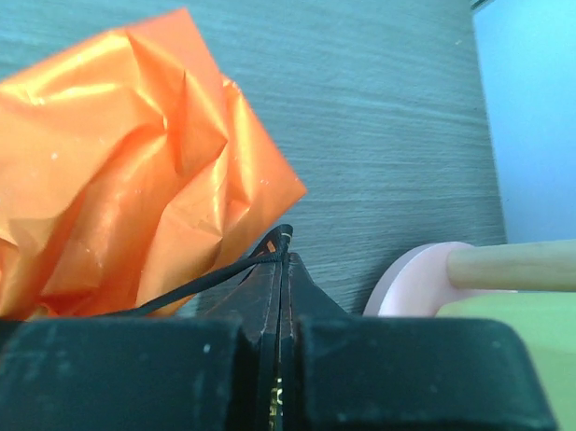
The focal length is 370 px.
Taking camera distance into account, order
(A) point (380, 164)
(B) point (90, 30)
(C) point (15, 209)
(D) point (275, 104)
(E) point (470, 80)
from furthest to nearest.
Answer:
(E) point (470, 80) → (A) point (380, 164) → (D) point (275, 104) → (B) point (90, 30) → (C) point (15, 209)

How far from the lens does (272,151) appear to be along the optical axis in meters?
0.171

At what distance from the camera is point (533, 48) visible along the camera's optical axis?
376 millimetres

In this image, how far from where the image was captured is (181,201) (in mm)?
139

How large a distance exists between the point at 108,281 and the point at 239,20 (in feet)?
0.643

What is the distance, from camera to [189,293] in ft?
0.464

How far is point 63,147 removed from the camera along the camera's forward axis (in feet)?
0.404

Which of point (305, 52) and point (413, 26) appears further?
point (413, 26)

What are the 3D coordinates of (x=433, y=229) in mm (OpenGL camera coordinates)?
(123, -11, -308)

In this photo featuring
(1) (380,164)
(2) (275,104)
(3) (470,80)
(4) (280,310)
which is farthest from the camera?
(3) (470,80)

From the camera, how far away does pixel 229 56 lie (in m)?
0.240

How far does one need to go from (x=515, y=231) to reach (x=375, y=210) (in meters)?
0.190

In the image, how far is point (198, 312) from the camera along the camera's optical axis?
0.202 m

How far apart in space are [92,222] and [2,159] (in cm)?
3.3

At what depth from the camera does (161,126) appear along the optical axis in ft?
0.471

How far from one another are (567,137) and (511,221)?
0.305ft

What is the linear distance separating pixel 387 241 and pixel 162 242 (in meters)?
0.191

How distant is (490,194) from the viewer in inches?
14.00

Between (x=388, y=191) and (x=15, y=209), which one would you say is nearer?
(x=15, y=209)

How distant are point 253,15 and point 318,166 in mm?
115

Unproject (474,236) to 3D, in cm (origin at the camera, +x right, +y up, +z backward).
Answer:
(17.2, -1.9, -33.4)

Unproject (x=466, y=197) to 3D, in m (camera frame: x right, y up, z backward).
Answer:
(0.165, 0.017, -0.337)

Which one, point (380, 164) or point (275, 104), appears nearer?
point (275, 104)
